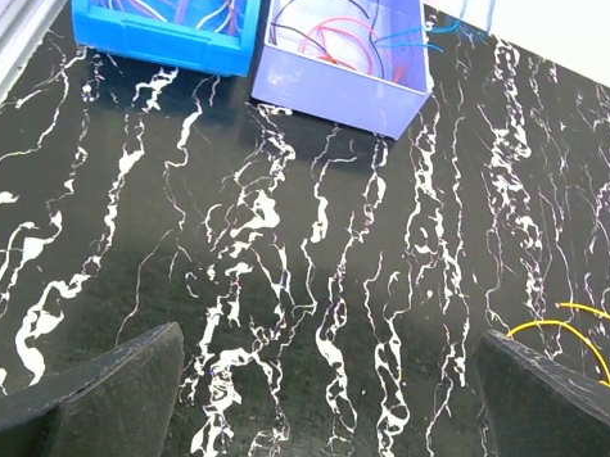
the purple bin located at column 371, row 86 left/right of gripper - right
the bright blue bin located at column 118, row 14 left/right of gripper - left
lens-to-bright blue bin located at column 118, row 14 distance - 426 mm
